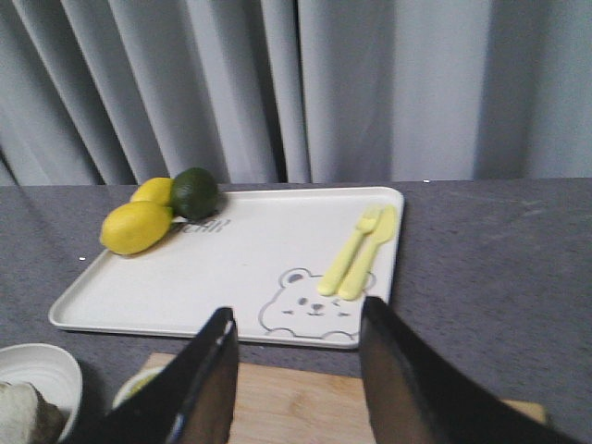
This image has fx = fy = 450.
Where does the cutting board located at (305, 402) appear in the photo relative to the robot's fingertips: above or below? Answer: The cutting board located at (305, 402) appears below the robot's fingertips in the photo.
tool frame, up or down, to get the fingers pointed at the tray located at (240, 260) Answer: To aim directly at the tray located at (240, 260), the end effector must shift, in its own frame, down.
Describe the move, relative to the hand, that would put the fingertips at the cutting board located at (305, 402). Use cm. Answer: The move is 0.5 cm right, 19.0 cm down and 18.0 cm forward.
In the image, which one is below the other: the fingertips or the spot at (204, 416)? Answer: The spot at (204, 416) appears below the fingertips in the image.
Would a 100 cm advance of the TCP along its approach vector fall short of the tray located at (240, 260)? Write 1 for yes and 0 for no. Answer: 0
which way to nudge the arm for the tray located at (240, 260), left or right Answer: Should be left.
